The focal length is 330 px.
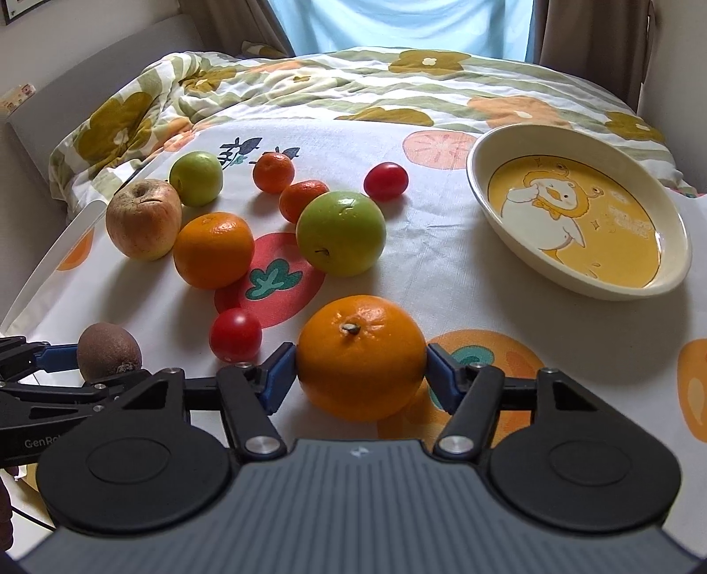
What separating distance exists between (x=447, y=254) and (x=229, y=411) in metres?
0.178

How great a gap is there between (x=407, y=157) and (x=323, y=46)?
1533mm

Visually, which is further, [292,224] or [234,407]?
[292,224]

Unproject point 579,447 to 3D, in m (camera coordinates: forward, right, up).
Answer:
(0.048, 0.044, -0.035)

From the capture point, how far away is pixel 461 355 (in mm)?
171

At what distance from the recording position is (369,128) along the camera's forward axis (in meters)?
0.343

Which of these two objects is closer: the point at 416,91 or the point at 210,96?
the point at 416,91

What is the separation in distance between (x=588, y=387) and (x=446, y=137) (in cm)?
26.9

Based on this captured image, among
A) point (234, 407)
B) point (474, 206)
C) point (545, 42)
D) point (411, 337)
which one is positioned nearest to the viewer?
point (234, 407)

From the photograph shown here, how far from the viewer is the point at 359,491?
4.5cm

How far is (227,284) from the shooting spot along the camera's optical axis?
0.683ft

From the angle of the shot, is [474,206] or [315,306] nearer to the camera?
[315,306]

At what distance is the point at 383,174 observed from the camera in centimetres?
24.6

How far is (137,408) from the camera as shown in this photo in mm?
68

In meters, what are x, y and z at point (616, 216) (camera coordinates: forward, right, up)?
(0.212, 0.219, 0.046)

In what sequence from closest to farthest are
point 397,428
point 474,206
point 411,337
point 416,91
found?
point 411,337, point 397,428, point 474,206, point 416,91

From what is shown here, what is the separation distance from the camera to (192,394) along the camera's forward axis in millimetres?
83

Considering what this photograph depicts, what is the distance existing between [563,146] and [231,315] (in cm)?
31.9

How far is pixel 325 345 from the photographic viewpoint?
12.1cm

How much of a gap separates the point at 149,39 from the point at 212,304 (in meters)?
1.574

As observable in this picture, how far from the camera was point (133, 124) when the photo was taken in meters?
0.800

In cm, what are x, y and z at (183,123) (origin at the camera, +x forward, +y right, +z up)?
(90.0, -57.4, 48.6)

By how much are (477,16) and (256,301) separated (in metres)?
1.567
